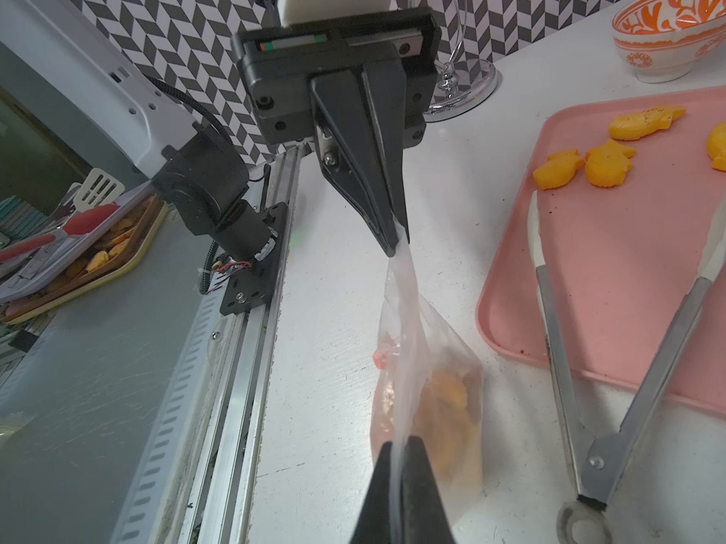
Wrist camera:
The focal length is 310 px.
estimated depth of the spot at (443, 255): 303 millimetres
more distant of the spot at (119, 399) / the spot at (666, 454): the spot at (119, 399)
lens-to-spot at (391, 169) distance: 152 millimetres
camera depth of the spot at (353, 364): 265 millimetres
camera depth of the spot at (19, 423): 415 millimetres
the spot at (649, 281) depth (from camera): 202 millimetres
